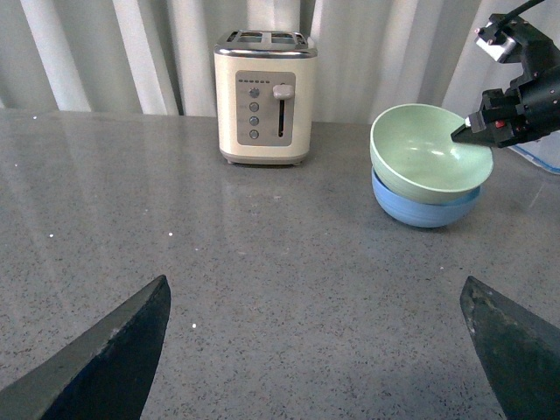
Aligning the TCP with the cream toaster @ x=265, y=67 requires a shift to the left.
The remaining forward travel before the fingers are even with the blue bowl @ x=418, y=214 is 28.3 centimetres.
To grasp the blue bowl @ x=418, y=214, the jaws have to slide right.
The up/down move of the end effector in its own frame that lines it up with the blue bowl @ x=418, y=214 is 13.8 centimetres down.
